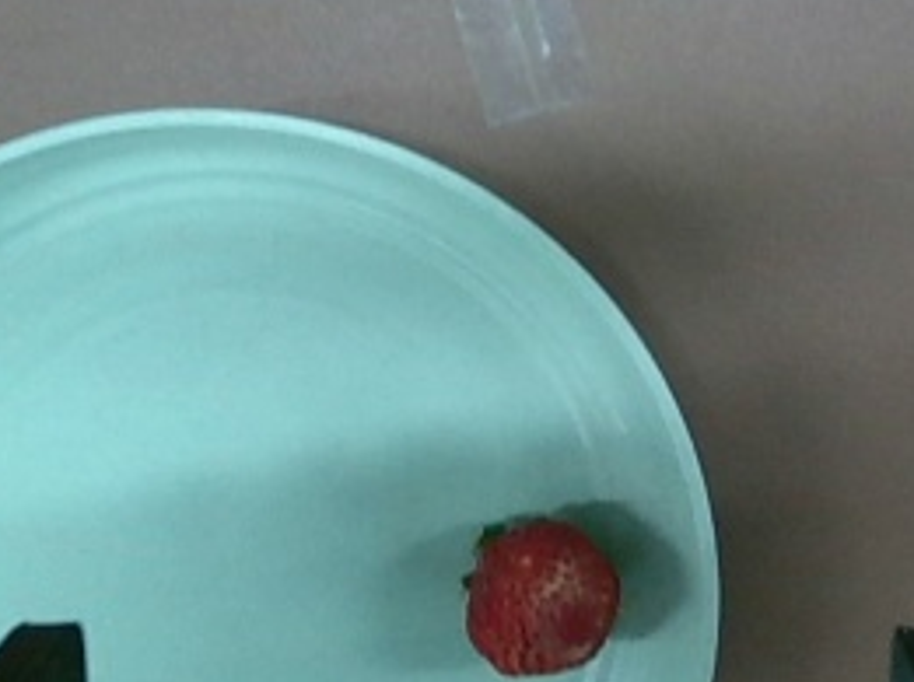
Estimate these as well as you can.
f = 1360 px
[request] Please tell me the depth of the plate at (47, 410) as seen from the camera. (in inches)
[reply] approx. 11.0 inches
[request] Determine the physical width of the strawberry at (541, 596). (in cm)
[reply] approx. 3.0 centimetres
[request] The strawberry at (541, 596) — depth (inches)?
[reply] approx. 10.2 inches
